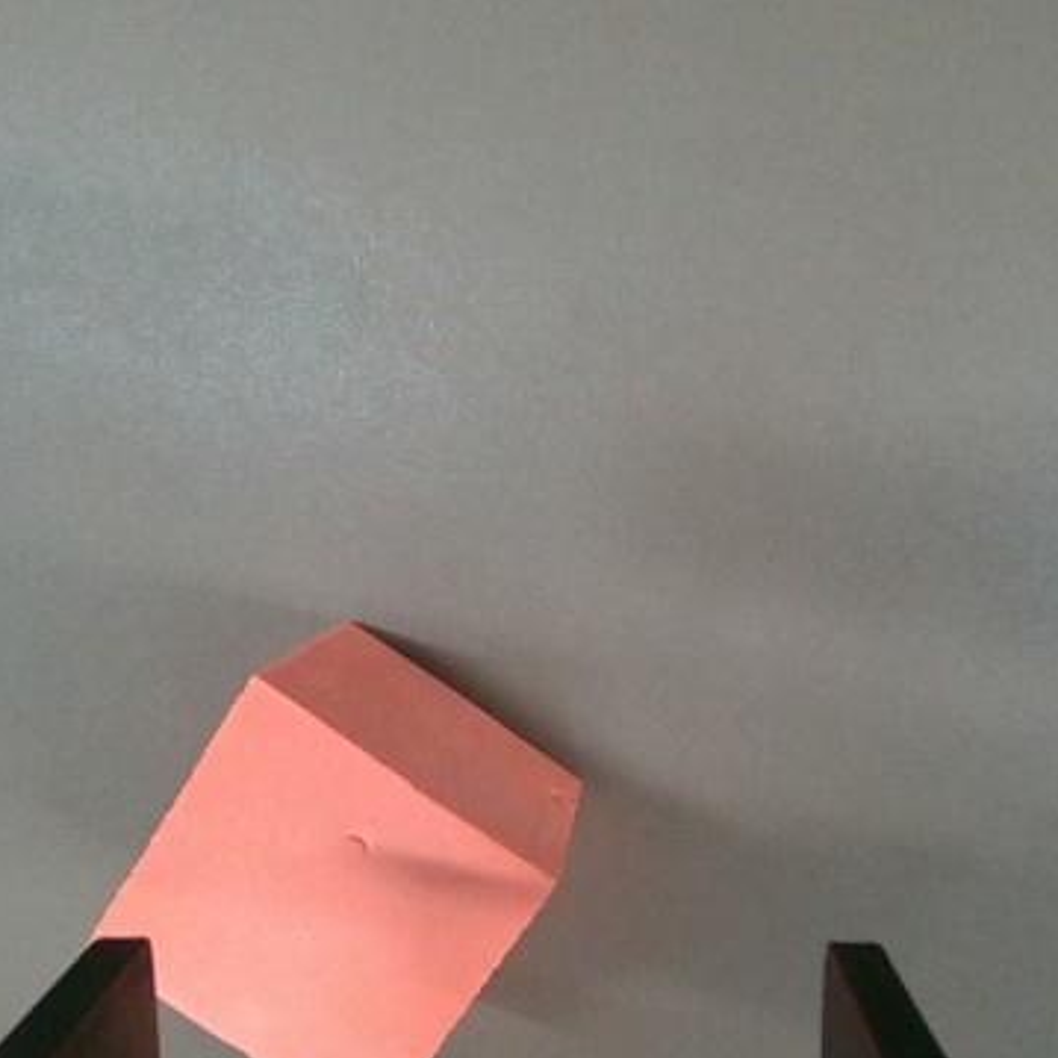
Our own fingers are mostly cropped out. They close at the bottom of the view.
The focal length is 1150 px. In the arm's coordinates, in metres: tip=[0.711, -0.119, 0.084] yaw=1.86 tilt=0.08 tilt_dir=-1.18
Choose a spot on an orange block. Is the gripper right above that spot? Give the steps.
Orange block: pixel (358, 850)
Spot straight below the gripper: (513, 928)
Offset right in the picture ≈ -0.026 m
Offset up in the picture ≈ 0.013 m
Picture right, in the arm's axes = (cos(yaw), sin(yaw)) = (cos(1.86), sin(1.86)) = (-0.285, 0.958)
Picture up, in the arm's axes = (-sin(yaw), cos(yaw)) = (-0.958, -0.285)
Move = offset right × picture right + offset up × picture up = -0.026 × (-0.285, 0.958) + 0.013 × (-0.958, -0.285) = (-0.005, -0.029) m
Target = tip + move = (0.711, -0.119) + (-0.005, -0.029) = (0.706, -0.148) m
Length of the move = √((-0.005)² + (-0.029)²) = 0.029 m
Lined up (within 0.02 m)? 0.029 ≥ 0.02, so no
